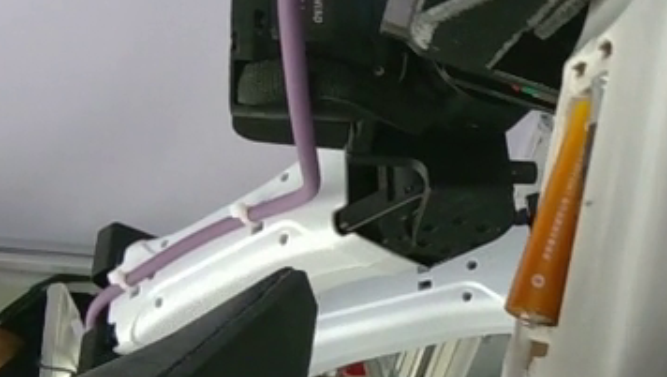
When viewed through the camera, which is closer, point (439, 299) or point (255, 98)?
point (255, 98)

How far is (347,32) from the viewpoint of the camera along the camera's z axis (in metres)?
0.276

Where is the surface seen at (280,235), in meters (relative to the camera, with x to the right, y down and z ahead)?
(-0.023, 0.022, 0.391)

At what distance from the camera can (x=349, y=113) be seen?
0.979 ft

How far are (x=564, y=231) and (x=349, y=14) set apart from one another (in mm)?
159

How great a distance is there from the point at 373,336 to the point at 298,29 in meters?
0.242

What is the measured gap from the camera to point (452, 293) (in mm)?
453

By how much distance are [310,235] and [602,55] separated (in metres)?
0.249

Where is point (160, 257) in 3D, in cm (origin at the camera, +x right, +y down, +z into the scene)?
(-8.6, 3.6, 44.6)

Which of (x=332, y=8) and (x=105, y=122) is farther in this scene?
(x=105, y=122)

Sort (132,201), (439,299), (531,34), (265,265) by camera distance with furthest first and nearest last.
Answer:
(132,201), (439,299), (265,265), (531,34)

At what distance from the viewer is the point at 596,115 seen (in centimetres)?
13.7

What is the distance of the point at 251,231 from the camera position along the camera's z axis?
15.96 inches

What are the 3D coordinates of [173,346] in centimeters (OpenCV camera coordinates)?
(-2.0, 2.0, 11.1)

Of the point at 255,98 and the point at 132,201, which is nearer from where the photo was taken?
the point at 255,98

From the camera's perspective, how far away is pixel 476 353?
31.89 inches

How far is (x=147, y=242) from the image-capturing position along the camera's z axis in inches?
18.91

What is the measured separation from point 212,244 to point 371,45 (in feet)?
0.589

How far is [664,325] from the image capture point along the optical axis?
0.113 metres

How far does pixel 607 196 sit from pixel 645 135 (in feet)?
0.037

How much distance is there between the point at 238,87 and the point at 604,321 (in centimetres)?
18.8

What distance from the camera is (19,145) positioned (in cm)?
71.6

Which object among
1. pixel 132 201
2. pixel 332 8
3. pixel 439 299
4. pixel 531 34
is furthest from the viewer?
pixel 132 201
